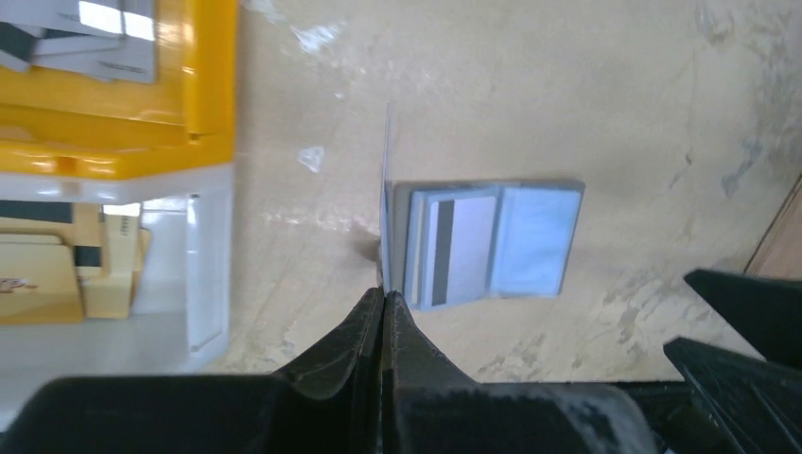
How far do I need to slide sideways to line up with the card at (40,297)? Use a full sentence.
I need to move sideways to line up with the card at (40,297), and the move is 196 millimetres left.
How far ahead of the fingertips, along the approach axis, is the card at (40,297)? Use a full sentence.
The card at (40,297) lies ahead of the gripper tips, along the gripper axis, by 41 millimetres.
